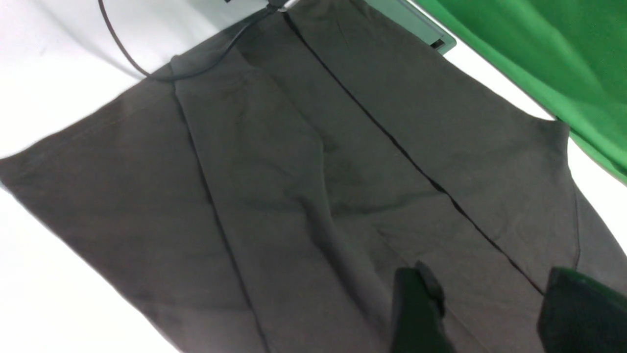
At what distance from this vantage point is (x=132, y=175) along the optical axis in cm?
44.0

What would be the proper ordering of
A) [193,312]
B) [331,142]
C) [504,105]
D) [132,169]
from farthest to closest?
[504,105] → [331,142] → [132,169] → [193,312]

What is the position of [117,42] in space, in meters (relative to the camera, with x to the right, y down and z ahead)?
(-0.238, -0.165, 0.519)

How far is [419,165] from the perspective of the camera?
1.679 ft

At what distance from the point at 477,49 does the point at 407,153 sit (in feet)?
0.749

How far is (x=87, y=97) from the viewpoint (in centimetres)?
47.7

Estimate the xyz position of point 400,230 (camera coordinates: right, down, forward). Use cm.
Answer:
(8.3, 4.8, 46.8)

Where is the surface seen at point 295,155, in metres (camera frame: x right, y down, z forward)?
(-0.030, -0.032, 0.489)

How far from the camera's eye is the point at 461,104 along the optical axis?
0.575 meters

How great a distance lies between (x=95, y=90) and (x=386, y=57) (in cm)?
35.4

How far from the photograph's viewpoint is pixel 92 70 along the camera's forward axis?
0.495 m

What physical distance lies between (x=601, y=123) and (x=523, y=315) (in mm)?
286

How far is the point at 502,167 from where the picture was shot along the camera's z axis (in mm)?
536

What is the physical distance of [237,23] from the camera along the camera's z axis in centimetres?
57.4

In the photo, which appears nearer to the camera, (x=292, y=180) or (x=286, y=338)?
(x=286, y=338)

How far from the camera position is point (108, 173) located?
43.7 centimetres

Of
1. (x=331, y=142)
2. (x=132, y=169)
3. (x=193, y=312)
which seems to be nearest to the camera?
(x=193, y=312)

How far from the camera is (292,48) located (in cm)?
57.1

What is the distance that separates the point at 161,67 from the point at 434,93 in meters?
0.337

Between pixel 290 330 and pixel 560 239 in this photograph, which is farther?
pixel 560 239

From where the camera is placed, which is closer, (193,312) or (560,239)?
(193,312)

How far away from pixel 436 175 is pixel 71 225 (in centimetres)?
37.7

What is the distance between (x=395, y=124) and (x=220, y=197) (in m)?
0.227
